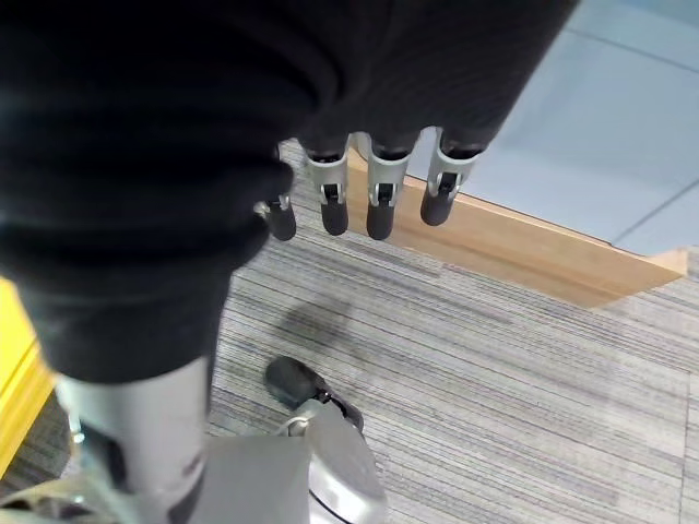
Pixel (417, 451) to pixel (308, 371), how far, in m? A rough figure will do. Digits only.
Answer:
0.21
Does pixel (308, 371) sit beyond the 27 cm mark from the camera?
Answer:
yep
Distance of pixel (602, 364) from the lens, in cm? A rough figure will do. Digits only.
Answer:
58
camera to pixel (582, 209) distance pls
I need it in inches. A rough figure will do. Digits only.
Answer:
14
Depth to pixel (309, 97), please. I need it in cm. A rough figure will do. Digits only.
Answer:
7
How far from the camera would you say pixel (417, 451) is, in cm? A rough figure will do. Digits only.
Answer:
53
